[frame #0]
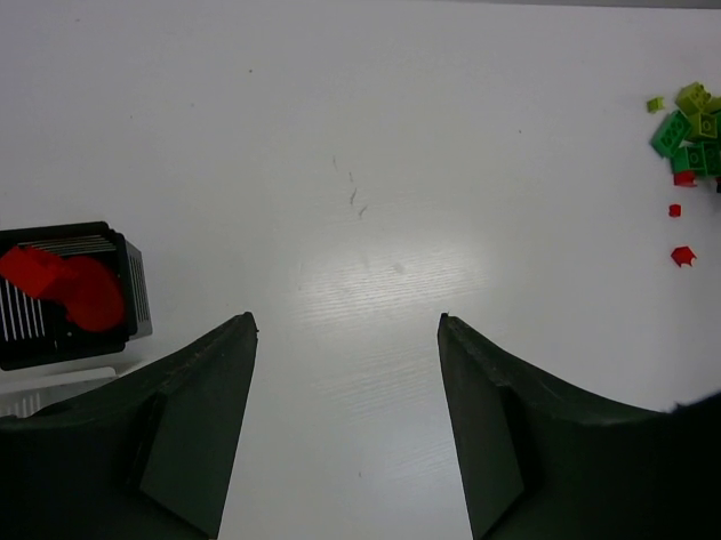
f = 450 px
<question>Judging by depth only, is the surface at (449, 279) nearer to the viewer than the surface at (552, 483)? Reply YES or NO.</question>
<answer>NO</answer>
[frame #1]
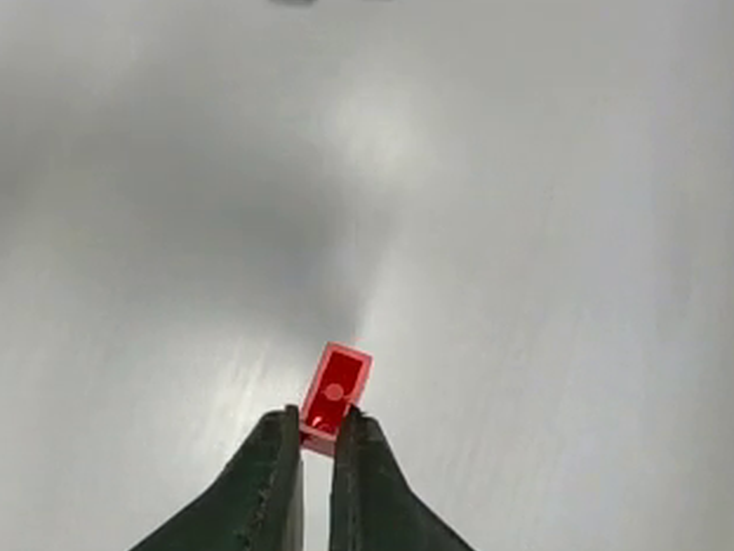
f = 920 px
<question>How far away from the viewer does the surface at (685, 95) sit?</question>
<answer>0.417 m</answer>
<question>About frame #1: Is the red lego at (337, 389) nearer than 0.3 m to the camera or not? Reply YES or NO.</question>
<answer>YES</answer>
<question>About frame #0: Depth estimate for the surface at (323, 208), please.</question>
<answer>0.446 m</answer>
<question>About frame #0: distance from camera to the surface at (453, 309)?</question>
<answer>0.478 m</answer>
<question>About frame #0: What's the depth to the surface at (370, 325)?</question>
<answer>0.449 m</answer>
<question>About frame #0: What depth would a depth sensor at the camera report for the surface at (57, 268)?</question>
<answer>0.295 m</answer>
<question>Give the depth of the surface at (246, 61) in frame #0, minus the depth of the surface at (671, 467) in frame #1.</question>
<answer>0.076 m</answer>
